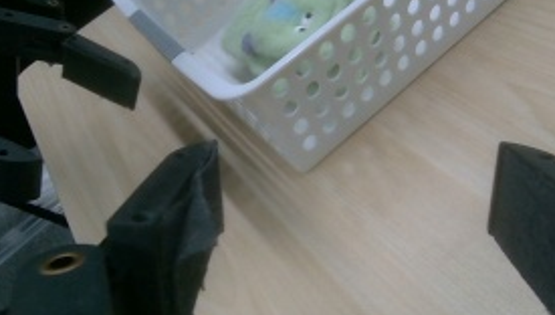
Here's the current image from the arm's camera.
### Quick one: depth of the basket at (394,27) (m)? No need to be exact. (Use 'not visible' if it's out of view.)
0.23 m

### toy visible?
Yep

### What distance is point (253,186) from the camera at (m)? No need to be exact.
0.28 m

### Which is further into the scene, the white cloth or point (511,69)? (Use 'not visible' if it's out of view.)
not visible

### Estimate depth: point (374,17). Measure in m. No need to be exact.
0.22 m

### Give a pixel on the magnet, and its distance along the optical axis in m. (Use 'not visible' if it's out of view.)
not visible

